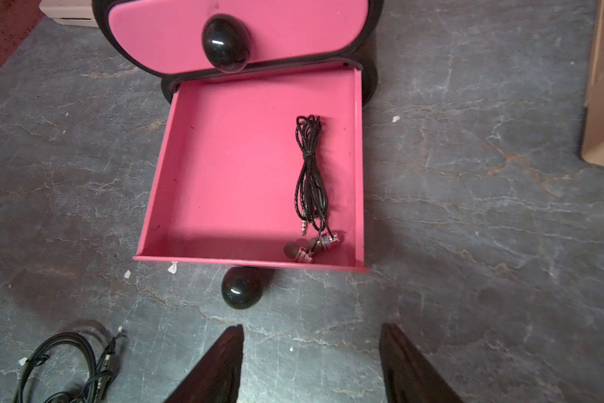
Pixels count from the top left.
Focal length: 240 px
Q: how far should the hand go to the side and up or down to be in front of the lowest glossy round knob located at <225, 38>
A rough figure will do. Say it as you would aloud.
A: Left by five centimetres; up by eleven centimetres
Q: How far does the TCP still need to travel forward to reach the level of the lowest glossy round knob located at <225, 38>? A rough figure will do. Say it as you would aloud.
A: Eleven centimetres
